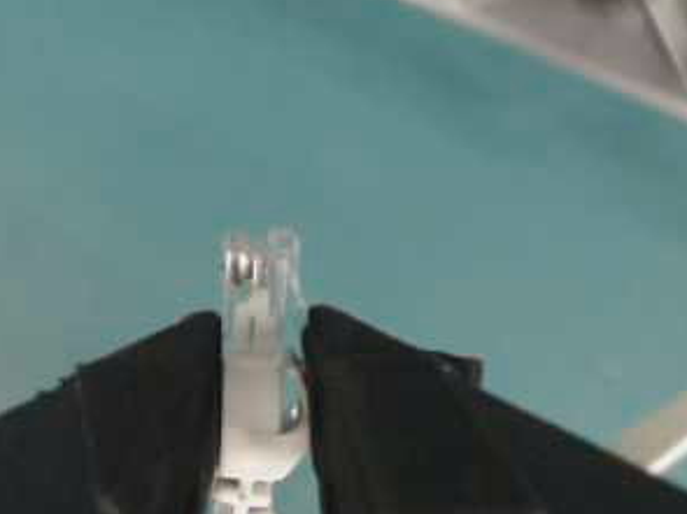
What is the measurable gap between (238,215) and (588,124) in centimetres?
5.4

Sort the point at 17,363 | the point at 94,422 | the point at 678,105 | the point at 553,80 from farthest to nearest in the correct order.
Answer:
the point at 17,363 > the point at 553,80 > the point at 678,105 > the point at 94,422

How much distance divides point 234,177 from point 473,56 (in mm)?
41

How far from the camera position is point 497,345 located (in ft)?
0.75

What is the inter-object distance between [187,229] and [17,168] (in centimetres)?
2.9

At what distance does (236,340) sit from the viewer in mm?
157

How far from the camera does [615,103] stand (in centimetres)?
22.0

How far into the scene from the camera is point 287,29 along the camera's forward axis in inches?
8.96

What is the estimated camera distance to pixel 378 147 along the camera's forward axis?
8.95 inches

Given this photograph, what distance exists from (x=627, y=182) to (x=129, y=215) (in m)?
0.08

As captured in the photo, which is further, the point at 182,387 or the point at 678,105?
the point at 678,105

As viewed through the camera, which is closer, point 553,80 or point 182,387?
point 182,387

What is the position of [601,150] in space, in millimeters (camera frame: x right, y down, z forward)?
(37, -15, 221)

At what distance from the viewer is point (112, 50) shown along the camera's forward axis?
0.763ft

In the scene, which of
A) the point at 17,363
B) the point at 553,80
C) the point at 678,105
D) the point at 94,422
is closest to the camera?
the point at 94,422

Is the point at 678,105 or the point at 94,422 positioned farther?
the point at 678,105

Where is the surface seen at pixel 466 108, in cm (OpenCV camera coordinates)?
(1.8, -2.2, 22.4)

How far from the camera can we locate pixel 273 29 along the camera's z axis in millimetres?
228

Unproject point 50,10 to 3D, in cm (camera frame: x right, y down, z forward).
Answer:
(-4.5, -3.8, 23.4)

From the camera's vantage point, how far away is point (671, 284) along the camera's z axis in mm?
221

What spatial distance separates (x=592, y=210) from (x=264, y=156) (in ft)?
0.16

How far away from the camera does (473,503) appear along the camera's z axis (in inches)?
3.68
